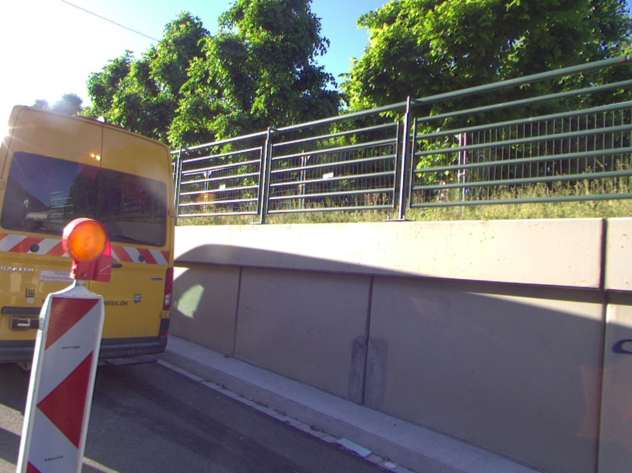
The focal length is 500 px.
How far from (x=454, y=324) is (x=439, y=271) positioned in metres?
0.46

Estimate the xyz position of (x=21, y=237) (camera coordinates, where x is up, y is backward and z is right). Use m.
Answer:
(-0.01, -4.07, -2.50)

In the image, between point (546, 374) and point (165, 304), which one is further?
point (165, 304)

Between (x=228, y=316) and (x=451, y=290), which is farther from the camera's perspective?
(x=228, y=316)

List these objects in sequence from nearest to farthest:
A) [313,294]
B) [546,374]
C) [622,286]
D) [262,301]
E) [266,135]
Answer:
1. [622,286]
2. [546,374]
3. [313,294]
4. [262,301]
5. [266,135]

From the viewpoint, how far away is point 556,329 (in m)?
3.94

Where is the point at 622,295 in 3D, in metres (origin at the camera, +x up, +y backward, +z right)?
(-0.40, -3.68, 2.14)

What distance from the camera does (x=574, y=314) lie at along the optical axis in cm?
387

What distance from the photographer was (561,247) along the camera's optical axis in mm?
3867

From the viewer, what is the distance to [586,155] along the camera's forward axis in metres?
3.97

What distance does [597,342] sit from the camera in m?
3.76

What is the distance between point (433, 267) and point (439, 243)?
0.70ft

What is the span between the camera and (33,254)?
4092mm

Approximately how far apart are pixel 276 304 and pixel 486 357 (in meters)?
2.49

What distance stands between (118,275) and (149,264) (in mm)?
2480

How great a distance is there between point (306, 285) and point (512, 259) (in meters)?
2.26

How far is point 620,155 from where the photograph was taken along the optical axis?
3820mm

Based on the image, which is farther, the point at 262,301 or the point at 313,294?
the point at 262,301

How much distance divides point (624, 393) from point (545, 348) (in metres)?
0.57

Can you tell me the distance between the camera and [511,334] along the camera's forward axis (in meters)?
4.15

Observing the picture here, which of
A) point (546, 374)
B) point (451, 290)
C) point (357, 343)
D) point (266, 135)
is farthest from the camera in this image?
point (266, 135)

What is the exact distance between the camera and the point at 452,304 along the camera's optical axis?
4471 millimetres

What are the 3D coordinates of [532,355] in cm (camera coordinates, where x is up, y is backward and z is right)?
(-90, -401, 168)
